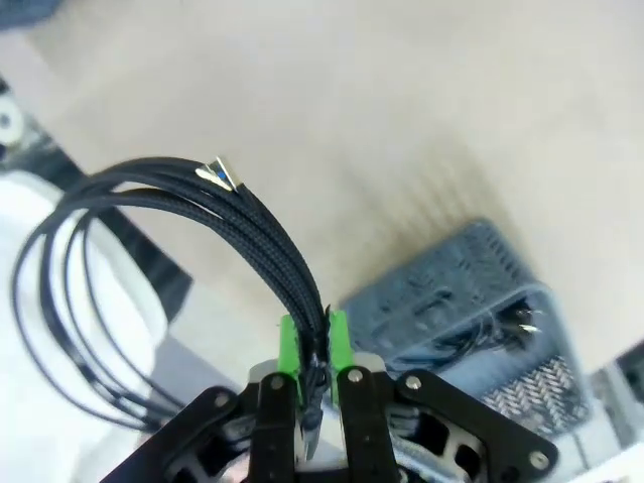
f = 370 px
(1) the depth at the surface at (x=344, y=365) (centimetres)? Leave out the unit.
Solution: 11.3
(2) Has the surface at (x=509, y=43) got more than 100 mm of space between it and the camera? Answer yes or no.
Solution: yes
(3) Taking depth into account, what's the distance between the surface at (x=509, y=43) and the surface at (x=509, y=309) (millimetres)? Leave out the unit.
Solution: 262
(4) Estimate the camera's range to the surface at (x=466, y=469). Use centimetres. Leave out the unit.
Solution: 8.3
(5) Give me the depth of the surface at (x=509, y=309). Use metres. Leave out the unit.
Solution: 0.349
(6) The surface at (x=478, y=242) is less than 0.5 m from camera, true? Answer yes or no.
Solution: yes
